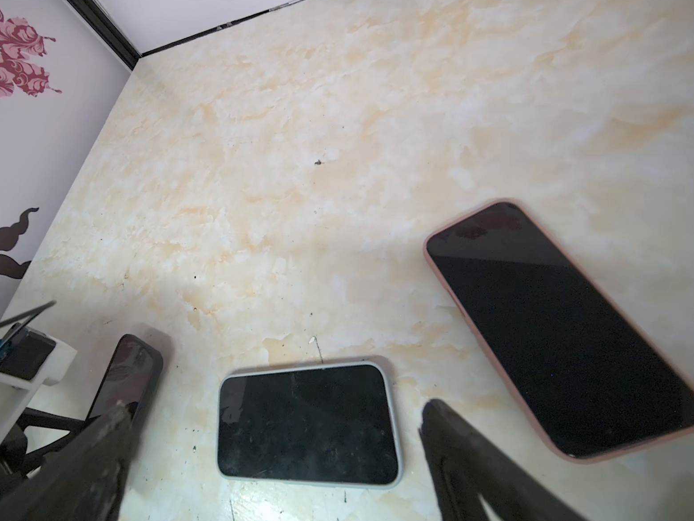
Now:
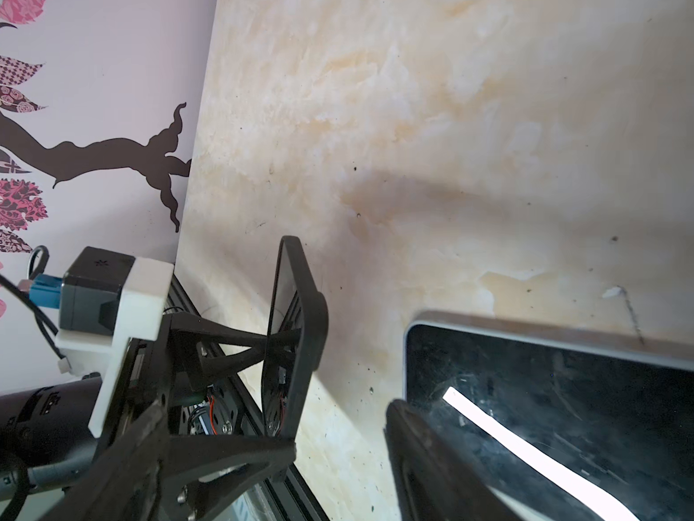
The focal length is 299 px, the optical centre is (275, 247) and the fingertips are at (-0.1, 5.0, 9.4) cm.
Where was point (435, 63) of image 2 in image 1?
[242, 223]
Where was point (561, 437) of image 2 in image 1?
[295, 423]
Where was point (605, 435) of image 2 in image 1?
[310, 413]
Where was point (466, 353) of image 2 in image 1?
[254, 389]
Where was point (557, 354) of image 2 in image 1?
[292, 375]
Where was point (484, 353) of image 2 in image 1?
[262, 386]
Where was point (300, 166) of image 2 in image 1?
[153, 273]
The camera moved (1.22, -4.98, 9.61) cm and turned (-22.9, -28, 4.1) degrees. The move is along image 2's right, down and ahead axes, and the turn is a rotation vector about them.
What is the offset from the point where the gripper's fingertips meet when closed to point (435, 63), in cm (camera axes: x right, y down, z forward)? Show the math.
Match in image 1: (242, 223)
Lens distortion: small
Corrected for the turn = (242, 223) rotated by (22.9, 28, -4.1) degrees = (395, 79)
Shift in x = 395 - 435 = -40 px
Pixels from centre = 395 - 275 = 120 px
Depth = (focal length * move right - pixels from centre * move ahead) / shift = (299 * 1.22 - 120 * 9.61) / (-40) = (364.78 - 1153.2) / (-40) = -788.42 / (-40) = 19.7 cm
Right of the camera: about 10.6 cm
Down from the camera: about -11.4 cm
From the fingertips = (right, down, depth) - fingertips = (10.6, -11.4, 19.7) - (-0.1, 5.0, 9.4) = (10.7, -16.4, 10.3) cm
Between the fingers? no
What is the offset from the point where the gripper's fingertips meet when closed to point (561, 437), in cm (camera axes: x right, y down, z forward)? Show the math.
Match in image 1: (295, 423)
Lens distortion: small
Corrected for the turn = (295, 423) rotated by (22.9, 28, -4.1) degrees = (456, 294)
Shift in y = 294 - 437 = -143 px
Pixels from centre = 294 - 247 = 47 px
Depth = (focal length * move down - pixels from centre * move ahead) / shift = (299 * (-4.98) - 47 * 9.61) / (-143) = (-1489.02 - 451.67) / (-143) = -1940.69 / (-143) = 13.6 cm
Right of the camera: about 13.1 cm
Down from the camera: about 8.1 cm
From the fingertips = (right, down, depth) - fingertips = (13.1, 8.1, 13.6) - (-0.1, 5.0, 9.4) = (13.2, 3.1, 4.2) cm
Between the fingers? no
